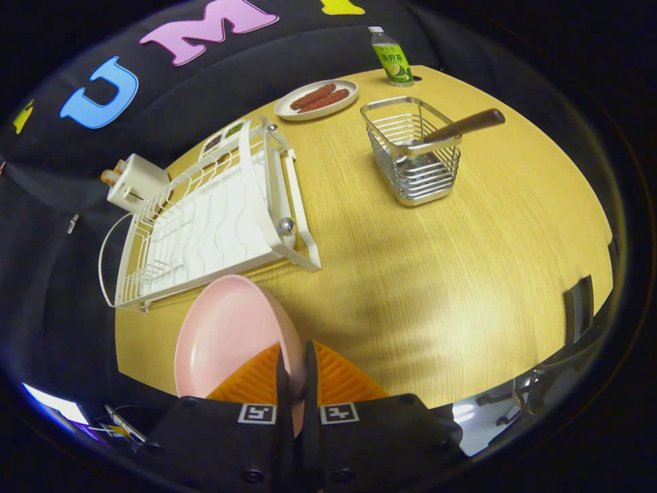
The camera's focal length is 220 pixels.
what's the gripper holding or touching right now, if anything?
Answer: the rim of a pink dish
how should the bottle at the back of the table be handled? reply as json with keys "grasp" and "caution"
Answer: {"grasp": "close around the middle of the body from the side", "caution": "keep it upright and don't squeeze too hard"}
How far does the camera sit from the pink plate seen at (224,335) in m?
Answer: 0.193
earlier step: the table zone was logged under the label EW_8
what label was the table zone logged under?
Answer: EW_8
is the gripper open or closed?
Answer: mostly closed
